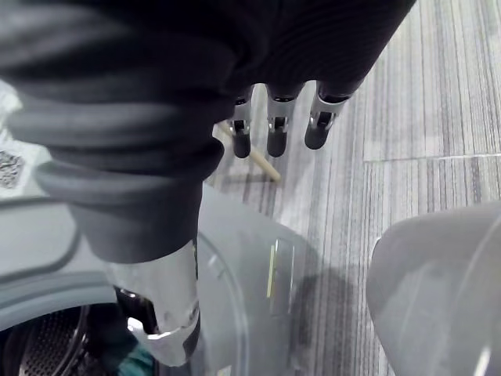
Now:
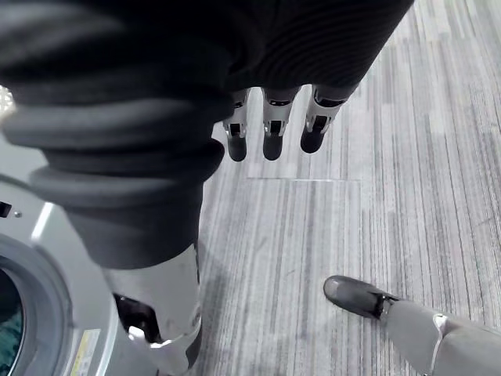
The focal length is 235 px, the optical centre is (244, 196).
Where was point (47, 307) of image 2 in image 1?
hidden
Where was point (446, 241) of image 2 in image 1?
out of view
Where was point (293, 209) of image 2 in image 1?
[435, 191]
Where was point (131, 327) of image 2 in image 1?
on the gripper
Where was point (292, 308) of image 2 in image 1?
hidden
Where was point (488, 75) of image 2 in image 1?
out of view
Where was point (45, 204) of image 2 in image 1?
hidden
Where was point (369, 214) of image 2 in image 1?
out of view
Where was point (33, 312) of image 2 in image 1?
hidden
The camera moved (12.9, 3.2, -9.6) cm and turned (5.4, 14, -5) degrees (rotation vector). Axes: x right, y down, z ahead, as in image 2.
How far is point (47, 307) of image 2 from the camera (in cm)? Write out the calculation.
In image 1: hidden, so can't triangulate
Depth ≈ 32.2 cm
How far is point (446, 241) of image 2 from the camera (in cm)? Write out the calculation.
In image 1: out of view, so can't triangulate
Depth ≈ 54.3 cm
